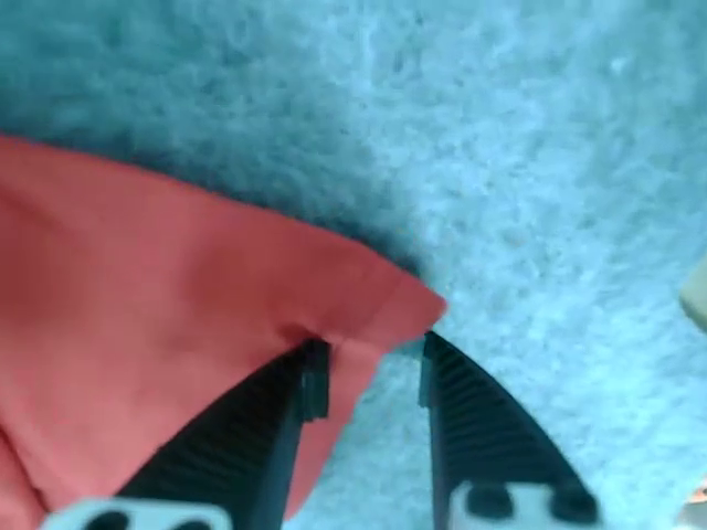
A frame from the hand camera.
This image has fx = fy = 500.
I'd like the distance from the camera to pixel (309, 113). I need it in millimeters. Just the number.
84
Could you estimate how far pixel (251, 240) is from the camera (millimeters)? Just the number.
100
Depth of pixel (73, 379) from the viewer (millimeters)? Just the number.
111
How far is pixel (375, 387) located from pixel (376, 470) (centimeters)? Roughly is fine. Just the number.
4
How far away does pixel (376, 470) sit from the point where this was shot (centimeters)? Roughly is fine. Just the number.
16
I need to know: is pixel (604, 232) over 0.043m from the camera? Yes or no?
yes
